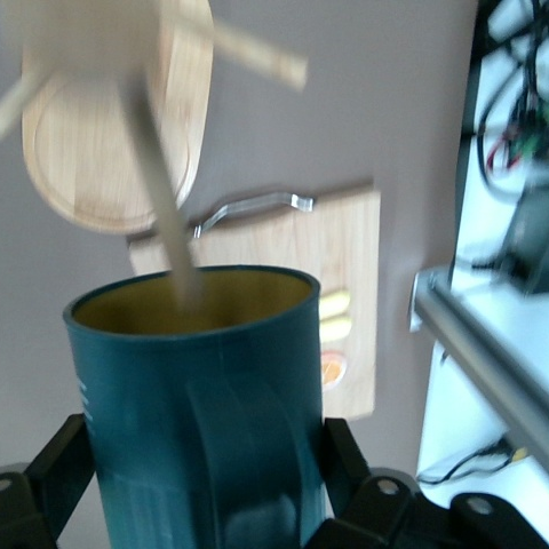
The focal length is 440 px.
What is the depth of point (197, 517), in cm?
11.2
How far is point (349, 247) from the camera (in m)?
0.442
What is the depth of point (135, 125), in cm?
34.7
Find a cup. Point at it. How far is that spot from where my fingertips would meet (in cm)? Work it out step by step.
Where the fingertips would meet: pixel (208, 447), depth ≈ 16.4 cm
Cup: pixel (203, 399), depth ≈ 10.6 cm
Ahead = object depth - fingertip depth = 10.6 - 16.4 = -5.8 cm
Right of the fingertips ≈ 0.3 cm
Down from the fingertips ≈ -3.4 cm
Distance = √(ahead² + right² + down²) = √((-5.8)² + 0.3² + (-3.4)²) = 6.7 cm
